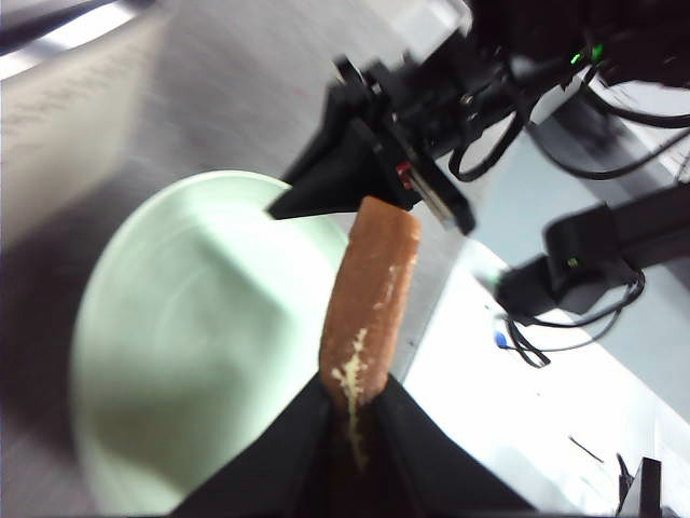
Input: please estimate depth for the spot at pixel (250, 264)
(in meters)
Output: around 0.335 meters
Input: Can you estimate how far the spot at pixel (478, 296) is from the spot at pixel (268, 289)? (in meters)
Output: around 0.288 meters
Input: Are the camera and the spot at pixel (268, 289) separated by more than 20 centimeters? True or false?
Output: true
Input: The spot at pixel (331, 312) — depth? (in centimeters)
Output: around 10.4 centimeters
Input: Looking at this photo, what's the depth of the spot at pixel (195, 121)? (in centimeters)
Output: around 45.2 centimeters
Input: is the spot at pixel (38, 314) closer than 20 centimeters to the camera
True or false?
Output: false
